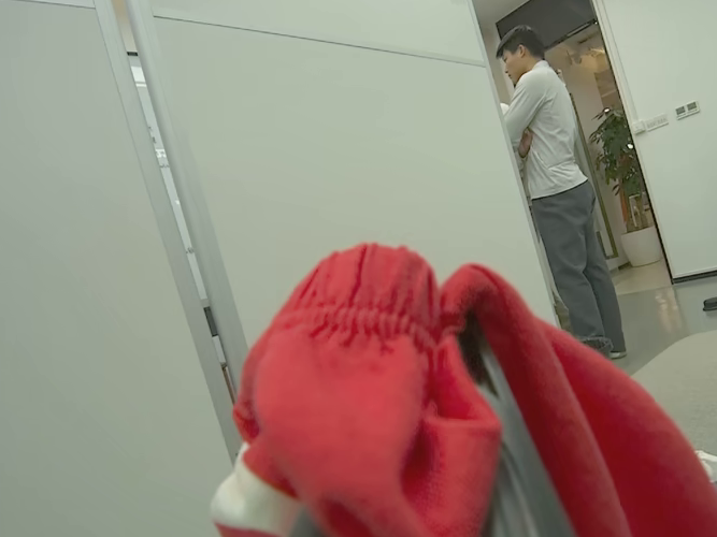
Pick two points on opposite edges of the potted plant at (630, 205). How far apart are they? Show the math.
Physical span ~ 134.9 cm
Opposite edges: (602, 112), (648, 263)
Apparent span = sqrt((648 - 602)**2 + (263 - 112)**2) = 158 px
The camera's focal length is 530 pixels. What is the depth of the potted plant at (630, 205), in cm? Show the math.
Distance = focal length * physical span / apparent span = 530 * 134.9 / 158 = 452.5 cm
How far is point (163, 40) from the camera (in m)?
0.86
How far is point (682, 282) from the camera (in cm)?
382.8
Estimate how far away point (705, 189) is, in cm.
353.0
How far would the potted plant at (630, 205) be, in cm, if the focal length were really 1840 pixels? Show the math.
Distance = focal length * physical span / apparent span = 1840 * 134.9 / 158 = 1571.0 cm
